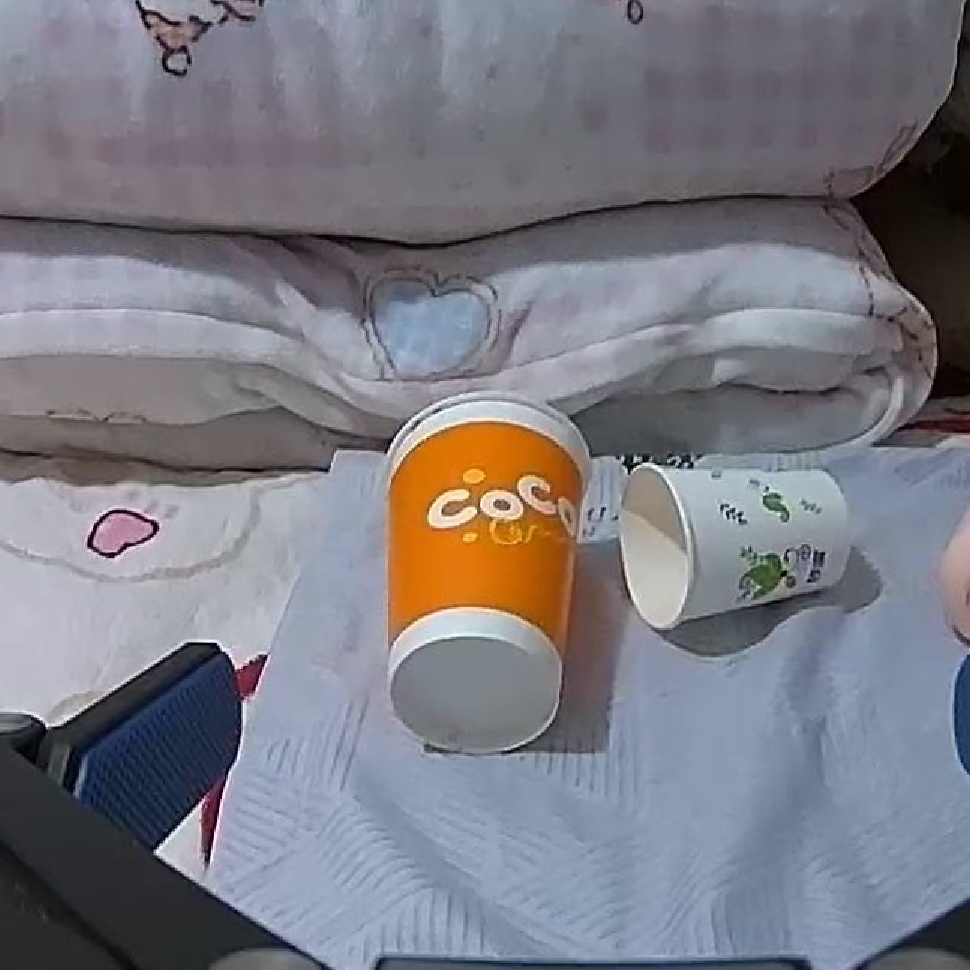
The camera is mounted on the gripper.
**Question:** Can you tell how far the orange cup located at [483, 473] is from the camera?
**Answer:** ~16.7 inches

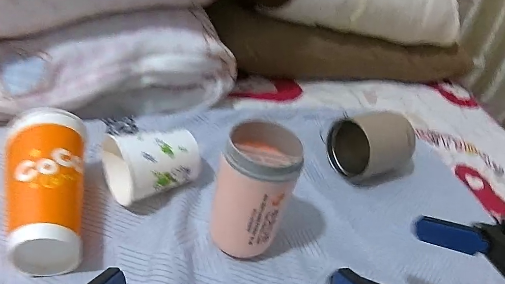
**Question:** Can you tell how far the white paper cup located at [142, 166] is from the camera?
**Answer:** ~12.8 inches

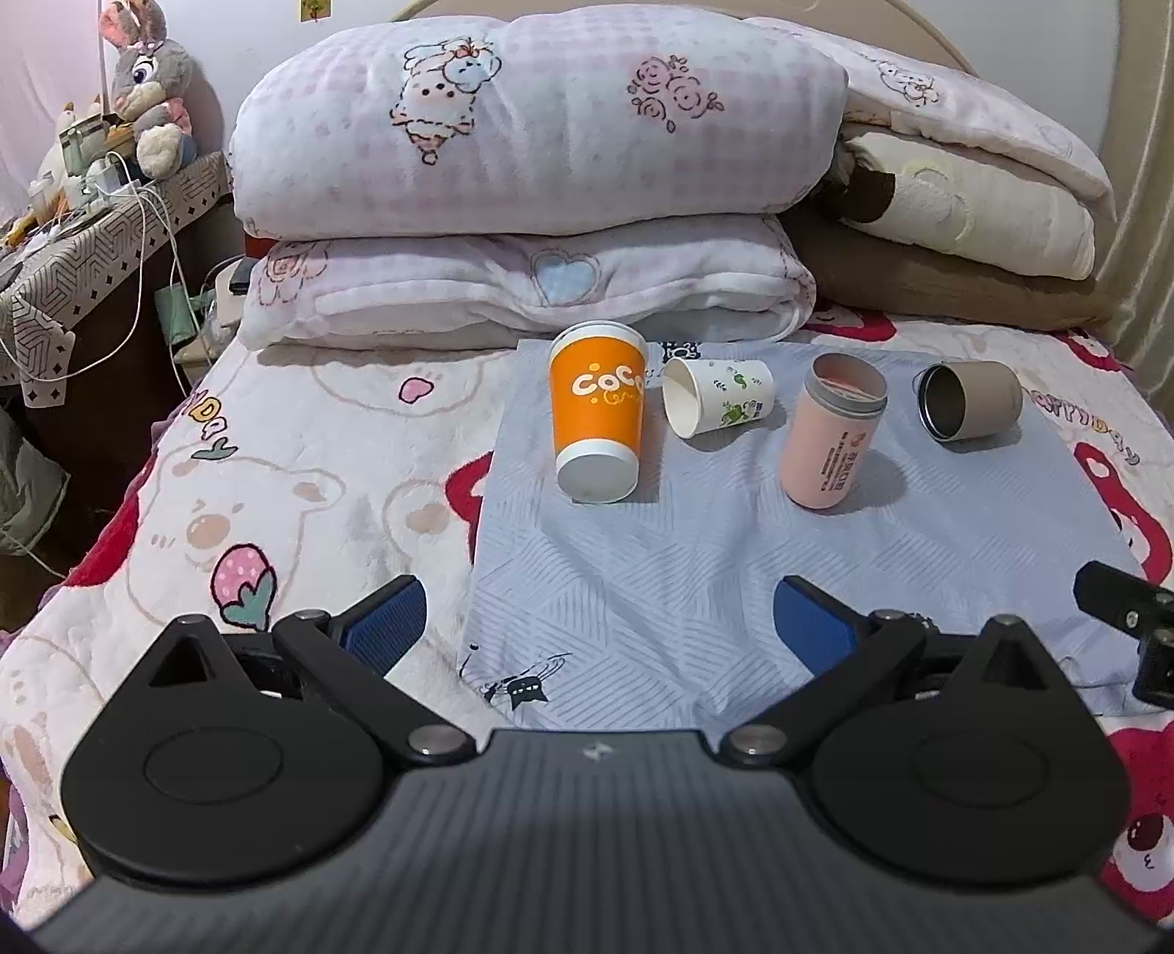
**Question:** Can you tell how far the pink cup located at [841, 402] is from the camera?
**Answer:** ~12.9 inches

